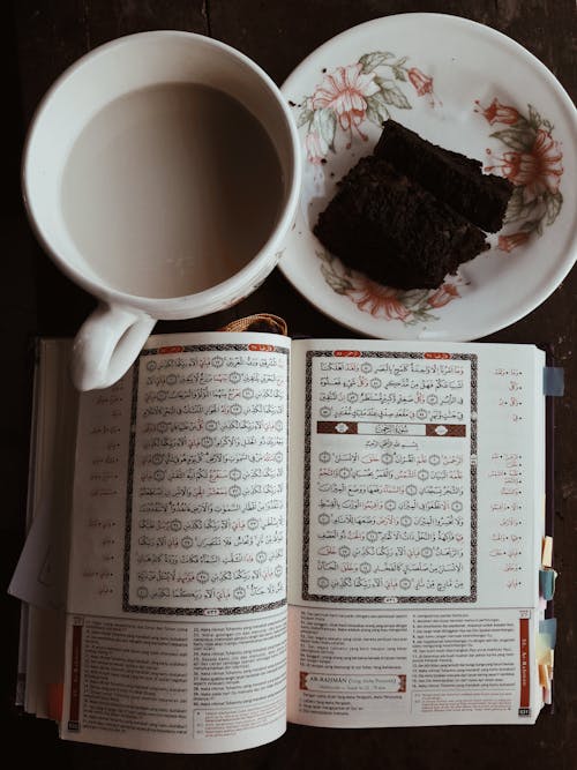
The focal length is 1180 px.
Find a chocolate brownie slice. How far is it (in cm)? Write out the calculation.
Position in the image: (395, 227)
Edges: (330, 202), (471, 258)
Size in pixels = √((471 - 330)² + (258 - 202)²) = 152 px
True size ≈ 6.9 cm
Distance = focal length × true size / size in pixels = 1180 × 6.9 / 152 = 53.6 cm
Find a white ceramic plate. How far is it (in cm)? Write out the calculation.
Position in the image: (457, 118)
Edges: (402, 14), (478, 337)
Size in pixels = √((478 - 402)² + (337 - 14)²) = 332 px
True size ≈ 15.6 cm
Distance = focal length × true size / size in pixels = 1180 × 15.6 / 332 = 55.4 cm
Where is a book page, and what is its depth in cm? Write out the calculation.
Position in the image: (182, 551)
Edges: (162, 748), (200, 336)
Size in pixels = √((200 - 162)² + (748 - 336)²) = 414 px
True size ≈ 18.5 cm
Distance = focal length × true size / size in pixels = 1180 × 18.5 / 414 = 52.7 cm
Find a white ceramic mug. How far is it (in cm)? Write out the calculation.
Position in the image: (51, 196)
Edges: (96, 387), (179, 34)
Size in pixels = √((179 - 96)² + (387 - 34)²) = 363 px
True size ≈ 14.4 cm
Distance = focal length × true size / size in pixels = 1180 × 14.4 / 363 = 46.8 cm
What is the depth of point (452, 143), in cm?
56.0
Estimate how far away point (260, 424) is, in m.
0.53
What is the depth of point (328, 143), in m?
0.56
